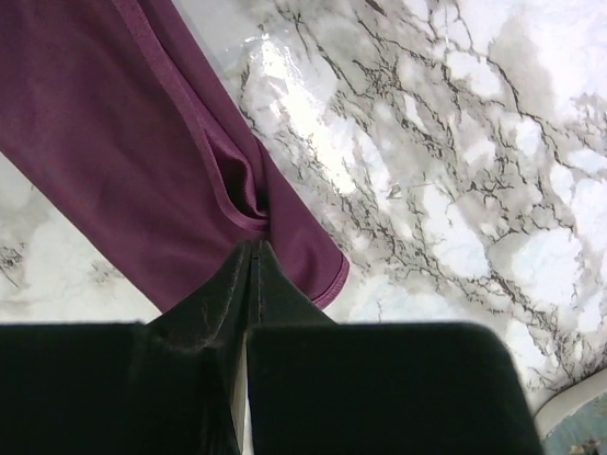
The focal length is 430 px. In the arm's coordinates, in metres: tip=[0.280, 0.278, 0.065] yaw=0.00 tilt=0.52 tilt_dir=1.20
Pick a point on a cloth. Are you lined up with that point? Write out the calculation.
Cloth: at (52, 32)
Going straight down, the gripper lands at: (238, 209)
Offset right in the image: about -0.063 m
Offset up in the image: about 0.072 m
Image right, in the arm's axes = (cos(yaw), sin(yaw)) = (cos(0.00), sin(0.00)) = (1.000, 0.000)
Image up, in the arm's axes = (-sin(yaw), cos(yaw)) = (0.000, 1.000)
Move = offset right * image right + offset up * image up = -0.063 * (1.000, 0.000) + 0.072 * (0.000, 1.000) = (-0.063, 0.072) m
Goal = tip + move = (0.280, 0.278) + (-0.063, 0.072) = (0.217, 0.350) m
Distance to move = sqrt((-0.063)^2 + 0.072^2) = 0.096 m
Lined up (within 0.02 m)? 0.096 >= 0.02, so no
